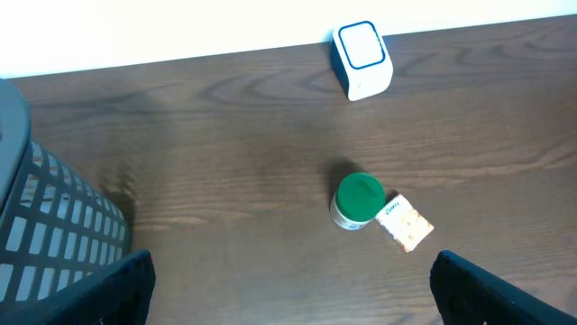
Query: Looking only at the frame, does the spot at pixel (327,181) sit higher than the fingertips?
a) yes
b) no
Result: a
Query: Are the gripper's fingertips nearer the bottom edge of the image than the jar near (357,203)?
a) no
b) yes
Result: b
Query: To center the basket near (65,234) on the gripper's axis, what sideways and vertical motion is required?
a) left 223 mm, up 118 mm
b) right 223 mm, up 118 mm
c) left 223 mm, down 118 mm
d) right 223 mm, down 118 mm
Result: c
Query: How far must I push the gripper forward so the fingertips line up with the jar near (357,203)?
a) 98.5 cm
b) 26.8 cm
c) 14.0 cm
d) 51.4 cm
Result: b
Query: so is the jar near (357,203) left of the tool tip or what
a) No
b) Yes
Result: a
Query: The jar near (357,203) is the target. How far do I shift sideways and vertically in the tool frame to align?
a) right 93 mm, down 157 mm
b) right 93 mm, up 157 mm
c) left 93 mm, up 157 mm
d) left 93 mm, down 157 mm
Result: a
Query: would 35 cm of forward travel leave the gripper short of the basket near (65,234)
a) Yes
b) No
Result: b
